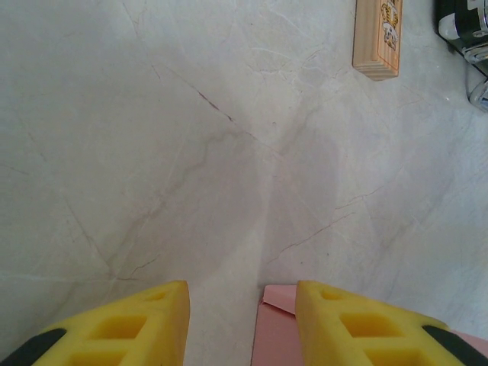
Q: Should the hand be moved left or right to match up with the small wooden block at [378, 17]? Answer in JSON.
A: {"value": "right"}
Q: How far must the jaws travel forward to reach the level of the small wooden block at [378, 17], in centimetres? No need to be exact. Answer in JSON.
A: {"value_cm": 12}
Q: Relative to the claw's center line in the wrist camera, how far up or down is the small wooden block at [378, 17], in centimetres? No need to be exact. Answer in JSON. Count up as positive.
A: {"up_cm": 8}
